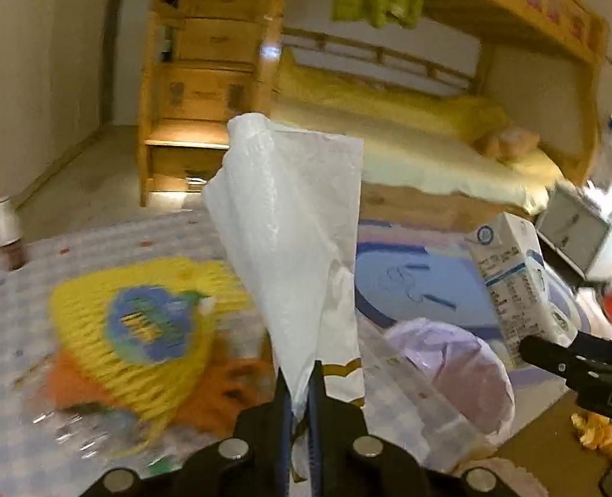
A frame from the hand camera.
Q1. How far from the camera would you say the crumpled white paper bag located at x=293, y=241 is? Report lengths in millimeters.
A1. about 117mm

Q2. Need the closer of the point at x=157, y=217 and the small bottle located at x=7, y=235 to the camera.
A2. the small bottle located at x=7, y=235

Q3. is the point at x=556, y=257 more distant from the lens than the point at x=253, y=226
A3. yes

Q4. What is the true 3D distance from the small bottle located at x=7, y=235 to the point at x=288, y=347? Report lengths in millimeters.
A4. about 405mm

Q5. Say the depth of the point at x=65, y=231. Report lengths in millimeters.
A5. about 1165mm

